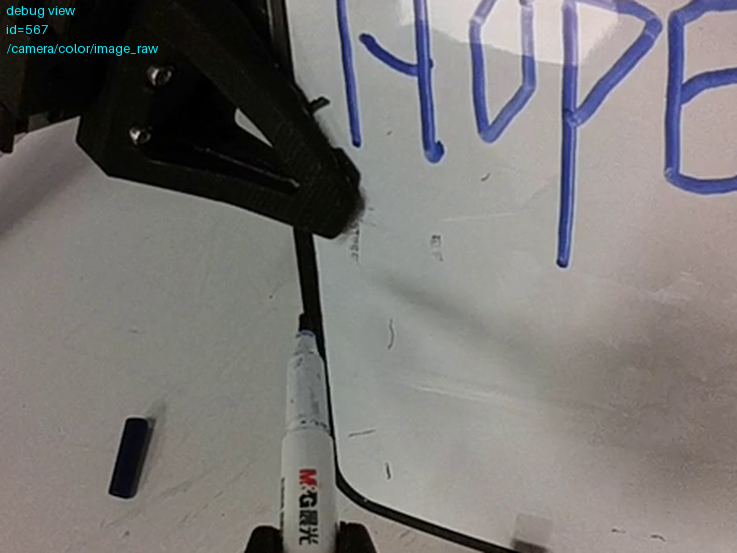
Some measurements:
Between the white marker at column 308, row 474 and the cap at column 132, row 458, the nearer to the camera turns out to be the white marker.
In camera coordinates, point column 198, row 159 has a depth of 15 cm.
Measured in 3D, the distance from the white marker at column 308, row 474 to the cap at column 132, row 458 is 20 cm.
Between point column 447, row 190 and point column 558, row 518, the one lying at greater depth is point column 558, row 518.
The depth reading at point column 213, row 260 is 32 cm.
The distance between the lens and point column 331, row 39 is 13 cm.
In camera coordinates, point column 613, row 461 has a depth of 14 cm.
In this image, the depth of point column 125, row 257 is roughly 35 cm.
